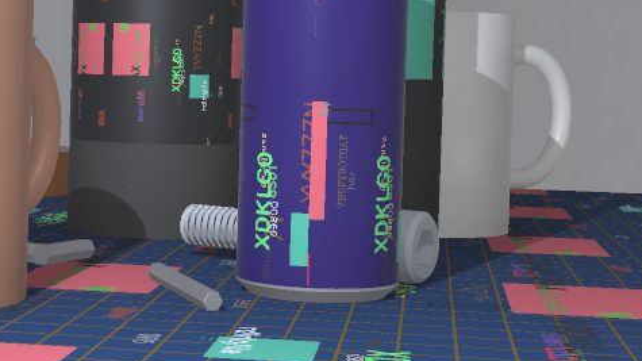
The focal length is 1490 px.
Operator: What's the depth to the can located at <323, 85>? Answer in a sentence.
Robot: The camera sees the can located at <323, 85> at a depth of 45.9 cm.
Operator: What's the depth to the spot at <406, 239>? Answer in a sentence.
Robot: The camera sees the spot at <406, 239> at a depth of 51.1 cm.
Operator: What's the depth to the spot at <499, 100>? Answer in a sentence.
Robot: The camera sees the spot at <499, 100> at a depth of 68.2 cm.
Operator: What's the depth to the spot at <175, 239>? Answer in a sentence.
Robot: The camera sees the spot at <175, 239> at a depth of 62.4 cm.
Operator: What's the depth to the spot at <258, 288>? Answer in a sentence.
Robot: The camera sees the spot at <258, 288> at a depth of 47.3 cm.
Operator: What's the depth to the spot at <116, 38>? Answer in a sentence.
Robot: The camera sees the spot at <116, 38> at a depth of 62.0 cm.
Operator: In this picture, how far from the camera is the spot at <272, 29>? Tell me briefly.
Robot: The depth at the spot at <272, 29> is 46.4 cm.
